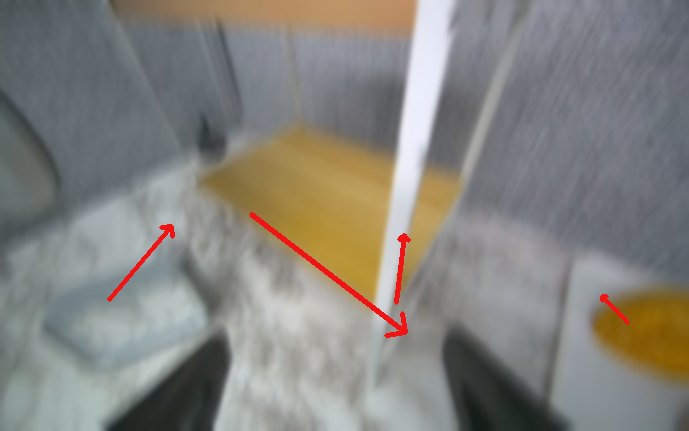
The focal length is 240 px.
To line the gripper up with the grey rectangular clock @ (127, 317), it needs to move 26 cm left.
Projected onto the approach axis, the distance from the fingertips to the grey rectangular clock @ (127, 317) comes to 15 cm.
